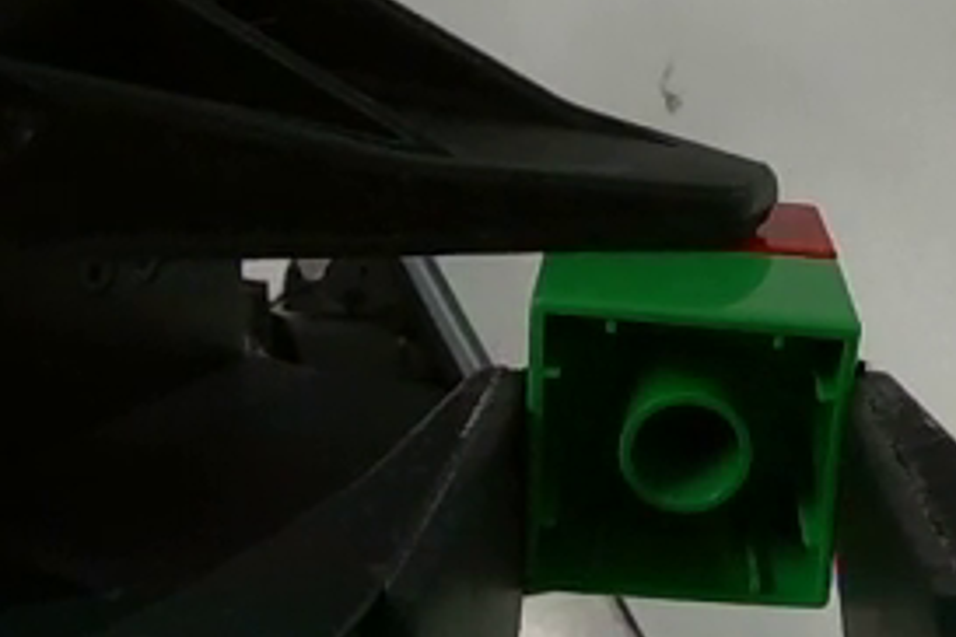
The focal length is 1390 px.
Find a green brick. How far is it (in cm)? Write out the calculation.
Position in the image: (698, 369)
Opposite edges: (682, 596), (698, 253)
Apparent size = √((698 - 682)² + (596 - 253)²) = 343 px
True size ≈ 3.5 cm
Depth = focal length · true size / apparent size = 1390 · 3.5 / 343 = 14.2 cm
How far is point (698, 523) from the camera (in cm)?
14.2
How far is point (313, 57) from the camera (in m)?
0.158
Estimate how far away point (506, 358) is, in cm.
54.3
